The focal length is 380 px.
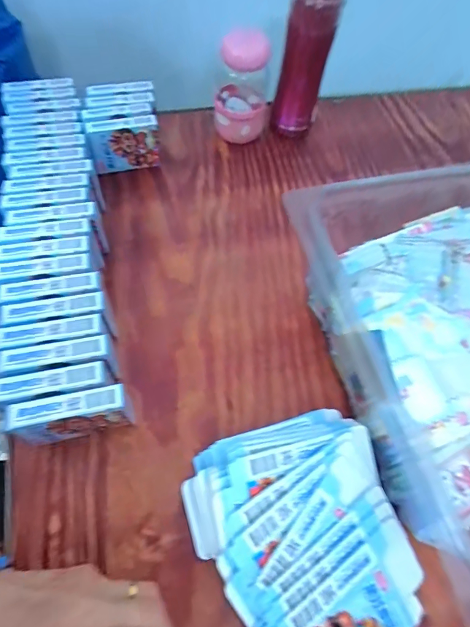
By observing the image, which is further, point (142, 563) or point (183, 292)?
point (183, 292)

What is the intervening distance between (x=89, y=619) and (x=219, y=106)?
593 millimetres

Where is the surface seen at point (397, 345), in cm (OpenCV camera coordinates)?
(15.3, 3.0, 35.2)

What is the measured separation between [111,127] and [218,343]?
0.322m

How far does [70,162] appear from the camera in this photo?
1.476 feet

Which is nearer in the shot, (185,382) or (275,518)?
(275,518)

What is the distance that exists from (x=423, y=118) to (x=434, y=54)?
0.468 meters

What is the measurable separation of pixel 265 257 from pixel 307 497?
0.291 m

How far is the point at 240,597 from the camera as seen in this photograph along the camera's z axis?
0.917 ft

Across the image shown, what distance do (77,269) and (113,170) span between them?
0.228 metres

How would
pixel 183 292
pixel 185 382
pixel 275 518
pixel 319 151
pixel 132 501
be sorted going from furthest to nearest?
pixel 319 151, pixel 183 292, pixel 185 382, pixel 132 501, pixel 275 518

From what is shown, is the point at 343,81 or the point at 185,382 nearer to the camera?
the point at 185,382

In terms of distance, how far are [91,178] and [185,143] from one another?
18.1cm

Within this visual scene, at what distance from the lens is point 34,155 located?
45.2 cm

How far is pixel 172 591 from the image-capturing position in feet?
1.009

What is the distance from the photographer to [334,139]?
0.603 m

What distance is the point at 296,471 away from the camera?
0.313 metres

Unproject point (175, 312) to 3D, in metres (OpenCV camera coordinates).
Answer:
(-0.069, -0.001, 0.440)

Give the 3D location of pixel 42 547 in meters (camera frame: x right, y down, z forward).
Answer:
(-0.162, 0.197, 0.316)

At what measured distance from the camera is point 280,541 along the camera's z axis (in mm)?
295

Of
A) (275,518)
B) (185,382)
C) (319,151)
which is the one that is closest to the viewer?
(275,518)

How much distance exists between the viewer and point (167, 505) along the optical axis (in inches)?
13.36

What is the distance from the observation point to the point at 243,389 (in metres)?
0.399
